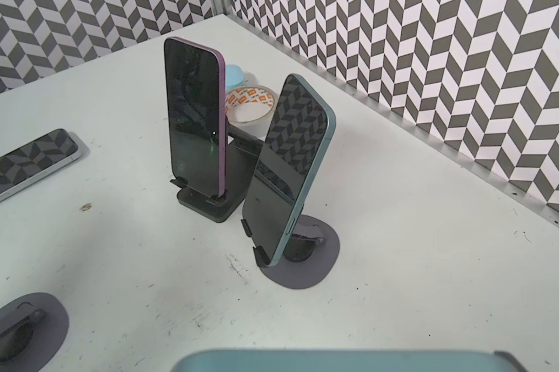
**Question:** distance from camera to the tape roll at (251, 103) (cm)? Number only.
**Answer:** 53.4

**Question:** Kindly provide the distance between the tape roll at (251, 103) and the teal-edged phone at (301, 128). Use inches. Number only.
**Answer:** 11.3

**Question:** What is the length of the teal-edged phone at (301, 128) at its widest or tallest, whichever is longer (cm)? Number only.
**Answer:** 15.4

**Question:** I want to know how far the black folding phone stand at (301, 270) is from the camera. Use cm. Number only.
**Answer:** 36.6

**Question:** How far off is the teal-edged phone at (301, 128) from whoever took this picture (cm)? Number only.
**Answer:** 27.1

